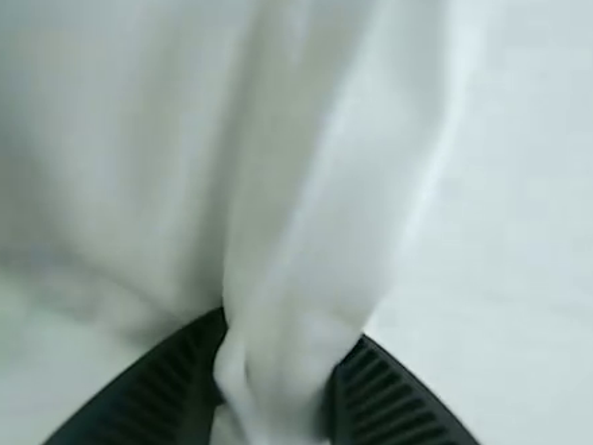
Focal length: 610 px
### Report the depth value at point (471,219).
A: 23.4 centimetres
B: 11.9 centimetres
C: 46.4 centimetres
B

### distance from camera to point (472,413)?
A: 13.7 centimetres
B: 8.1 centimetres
A

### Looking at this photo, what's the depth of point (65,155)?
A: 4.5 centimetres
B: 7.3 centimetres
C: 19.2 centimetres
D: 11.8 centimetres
D

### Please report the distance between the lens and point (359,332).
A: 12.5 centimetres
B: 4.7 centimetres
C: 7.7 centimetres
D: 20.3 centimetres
A

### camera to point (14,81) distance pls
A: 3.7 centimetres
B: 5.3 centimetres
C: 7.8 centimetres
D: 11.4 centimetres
D

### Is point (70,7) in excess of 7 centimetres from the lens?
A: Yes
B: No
A

